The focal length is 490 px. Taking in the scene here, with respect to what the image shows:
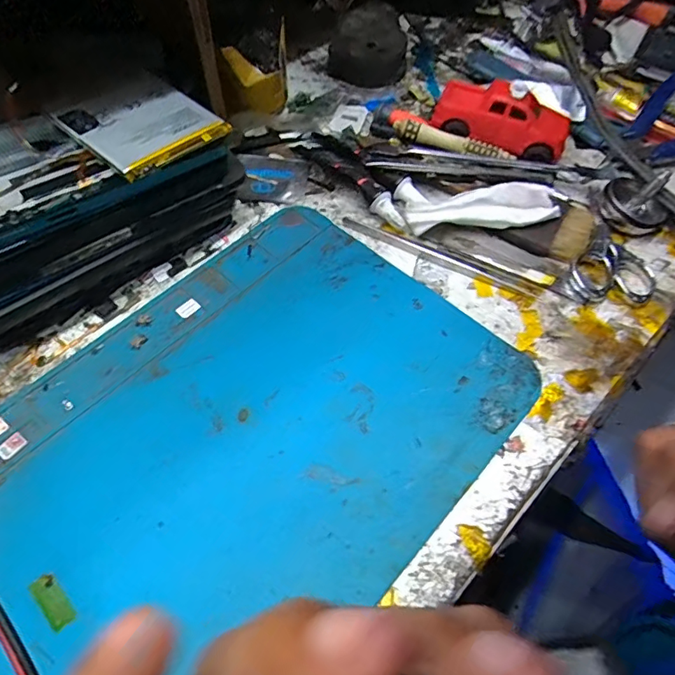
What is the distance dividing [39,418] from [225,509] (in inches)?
4.29

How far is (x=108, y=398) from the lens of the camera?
256mm

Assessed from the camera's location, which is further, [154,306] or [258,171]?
[258,171]

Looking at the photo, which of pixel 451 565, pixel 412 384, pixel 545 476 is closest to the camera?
pixel 451 565

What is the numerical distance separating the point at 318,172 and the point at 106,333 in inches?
7.08

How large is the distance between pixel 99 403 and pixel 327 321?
0.130m

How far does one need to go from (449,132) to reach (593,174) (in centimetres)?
10.2

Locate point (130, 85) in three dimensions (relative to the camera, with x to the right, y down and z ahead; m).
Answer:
(-0.115, -0.140, 0.273)

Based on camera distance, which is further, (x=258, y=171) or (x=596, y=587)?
(x=596, y=587)

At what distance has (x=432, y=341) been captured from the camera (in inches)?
11.01

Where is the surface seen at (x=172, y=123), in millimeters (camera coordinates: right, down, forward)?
(-85, -111, 254)

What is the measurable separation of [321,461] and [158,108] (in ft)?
0.664

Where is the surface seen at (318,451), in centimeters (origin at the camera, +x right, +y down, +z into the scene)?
(-1.0, 5.7, 24.3)

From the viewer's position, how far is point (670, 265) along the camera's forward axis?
313 mm

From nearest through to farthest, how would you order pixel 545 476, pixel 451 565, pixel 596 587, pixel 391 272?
pixel 451 565 → pixel 545 476 → pixel 391 272 → pixel 596 587

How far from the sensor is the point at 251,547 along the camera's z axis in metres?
0.220

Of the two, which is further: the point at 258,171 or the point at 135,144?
the point at 258,171

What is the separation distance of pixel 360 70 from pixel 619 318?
0.280 m

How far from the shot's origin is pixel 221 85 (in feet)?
1.119

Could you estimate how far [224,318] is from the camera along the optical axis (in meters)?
0.283

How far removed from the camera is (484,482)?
23.7cm

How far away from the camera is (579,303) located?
0.294 m

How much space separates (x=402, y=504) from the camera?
0.230m
